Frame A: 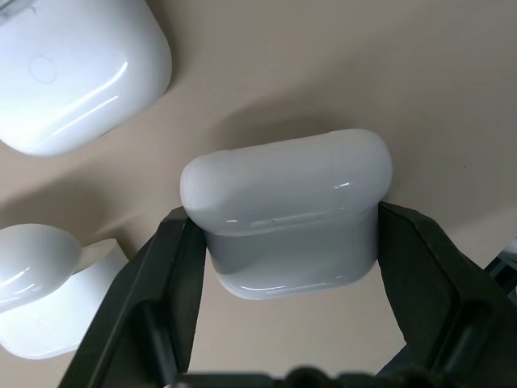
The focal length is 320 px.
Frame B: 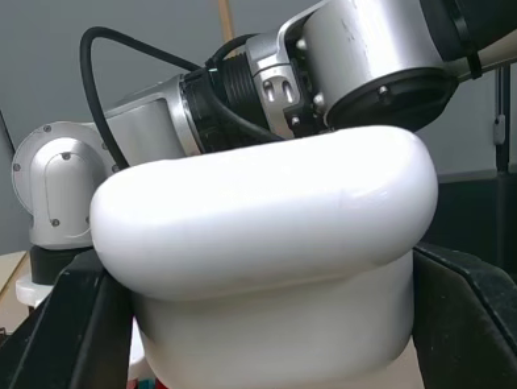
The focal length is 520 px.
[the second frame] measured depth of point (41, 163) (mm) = 292
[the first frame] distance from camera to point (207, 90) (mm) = 87
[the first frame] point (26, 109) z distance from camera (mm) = 69
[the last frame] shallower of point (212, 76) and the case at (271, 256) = case at (271, 256)
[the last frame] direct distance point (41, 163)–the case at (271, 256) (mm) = 253
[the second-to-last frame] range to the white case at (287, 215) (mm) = 77
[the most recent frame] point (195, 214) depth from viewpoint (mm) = 73
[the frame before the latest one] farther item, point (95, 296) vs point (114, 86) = point (95, 296)
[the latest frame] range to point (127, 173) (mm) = 78
